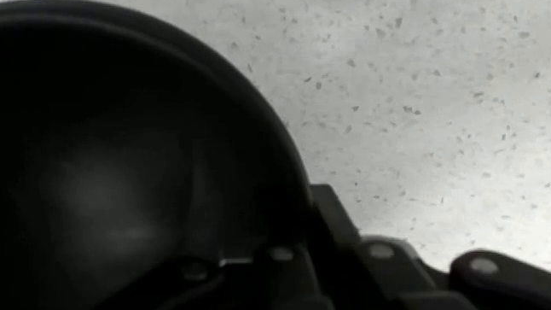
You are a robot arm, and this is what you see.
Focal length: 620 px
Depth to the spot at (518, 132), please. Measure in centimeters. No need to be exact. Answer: Close to 26 centimetres.
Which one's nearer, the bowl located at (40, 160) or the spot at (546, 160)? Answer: The bowl located at (40, 160) is closer to the camera.
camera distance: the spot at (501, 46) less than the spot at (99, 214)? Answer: nope
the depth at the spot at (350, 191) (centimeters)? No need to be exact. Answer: Looks like 27 centimetres.
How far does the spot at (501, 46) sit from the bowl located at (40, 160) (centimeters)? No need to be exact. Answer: Around 16 centimetres.
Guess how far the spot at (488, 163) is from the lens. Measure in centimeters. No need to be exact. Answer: It's 27 centimetres away.
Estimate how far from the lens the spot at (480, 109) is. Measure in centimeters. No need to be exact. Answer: The camera is 25 centimetres from the spot at (480, 109).
